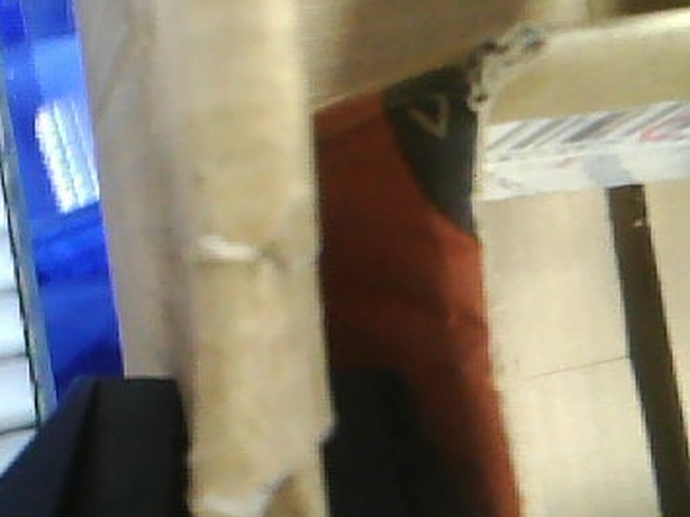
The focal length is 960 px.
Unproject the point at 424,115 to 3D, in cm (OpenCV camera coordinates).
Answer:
(0.8, -1.4, 9.4)

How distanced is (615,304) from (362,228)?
21.8 cm

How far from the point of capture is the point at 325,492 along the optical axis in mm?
84

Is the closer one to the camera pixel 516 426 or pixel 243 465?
pixel 243 465

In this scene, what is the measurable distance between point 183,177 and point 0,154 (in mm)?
444

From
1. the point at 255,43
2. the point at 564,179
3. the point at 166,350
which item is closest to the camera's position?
the point at 255,43

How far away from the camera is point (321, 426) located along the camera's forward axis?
8.4 cm

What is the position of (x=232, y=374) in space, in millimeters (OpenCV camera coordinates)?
(-9, 9, 79)

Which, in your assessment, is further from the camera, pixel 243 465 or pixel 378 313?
pixel 378 313

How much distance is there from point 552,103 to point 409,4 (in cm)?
19.5

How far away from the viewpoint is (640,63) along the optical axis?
0.341 feet

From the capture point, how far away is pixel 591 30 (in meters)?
0.096

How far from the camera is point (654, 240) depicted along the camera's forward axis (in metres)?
0.310

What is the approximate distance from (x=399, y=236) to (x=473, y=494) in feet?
0.083

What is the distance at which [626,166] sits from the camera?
23.1 cm

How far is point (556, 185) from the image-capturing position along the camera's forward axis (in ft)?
0.888

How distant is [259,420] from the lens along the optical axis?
0.264 feet

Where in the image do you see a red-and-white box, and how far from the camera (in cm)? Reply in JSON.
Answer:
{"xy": [414, 263], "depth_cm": 9.9}
